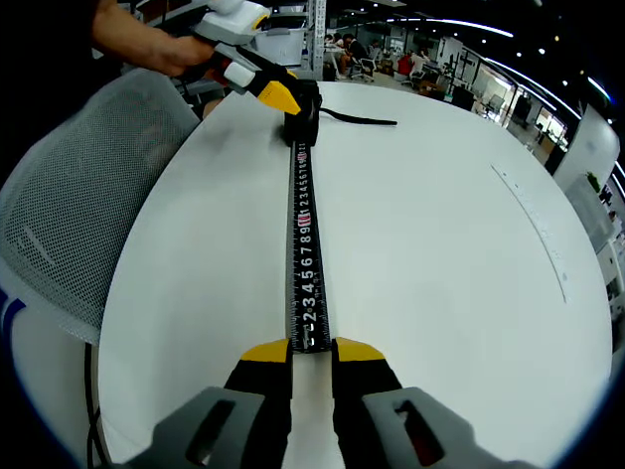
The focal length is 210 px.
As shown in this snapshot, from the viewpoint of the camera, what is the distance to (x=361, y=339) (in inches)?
4.90

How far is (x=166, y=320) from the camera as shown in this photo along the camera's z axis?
0.124 meters

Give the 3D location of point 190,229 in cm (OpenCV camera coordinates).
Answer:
(-11.7, -0.6, 17.7)

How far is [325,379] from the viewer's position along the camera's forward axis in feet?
0.356

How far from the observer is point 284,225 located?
181 mm

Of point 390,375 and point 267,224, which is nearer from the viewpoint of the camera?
point 390,375

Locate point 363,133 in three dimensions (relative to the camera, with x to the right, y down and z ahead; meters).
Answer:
(0.078, -0.157, 0.293)

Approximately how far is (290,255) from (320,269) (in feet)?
0.084

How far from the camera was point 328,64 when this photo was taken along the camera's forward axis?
3245mm

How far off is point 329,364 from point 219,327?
7.9 centimetres

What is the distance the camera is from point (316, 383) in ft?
0.350

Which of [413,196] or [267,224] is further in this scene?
[413,196]

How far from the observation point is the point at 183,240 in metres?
0.169

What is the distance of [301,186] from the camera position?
19.7cm

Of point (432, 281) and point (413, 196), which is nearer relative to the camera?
point (432, 281)

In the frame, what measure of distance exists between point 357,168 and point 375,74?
225.89 inches

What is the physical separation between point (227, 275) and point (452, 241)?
0.206 m

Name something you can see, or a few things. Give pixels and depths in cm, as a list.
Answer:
- case (304, 98): 21.9 cm
- blade (306, 234): 16.3 cm
